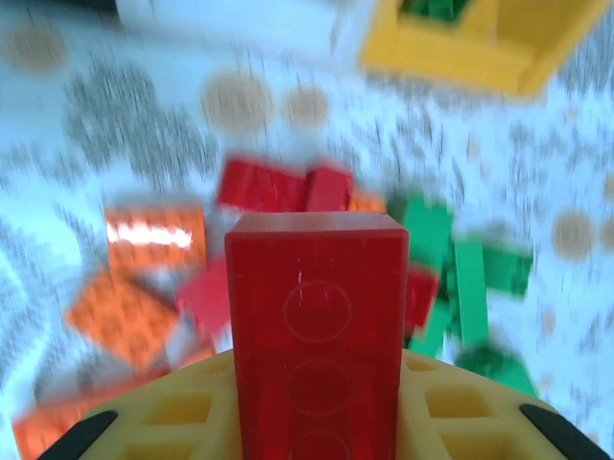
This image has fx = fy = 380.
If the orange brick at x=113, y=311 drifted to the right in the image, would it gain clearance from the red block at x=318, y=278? No
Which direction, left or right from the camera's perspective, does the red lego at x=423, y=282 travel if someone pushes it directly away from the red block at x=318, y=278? Right
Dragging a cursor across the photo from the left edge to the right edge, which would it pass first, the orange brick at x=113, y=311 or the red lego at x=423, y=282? The orange brick
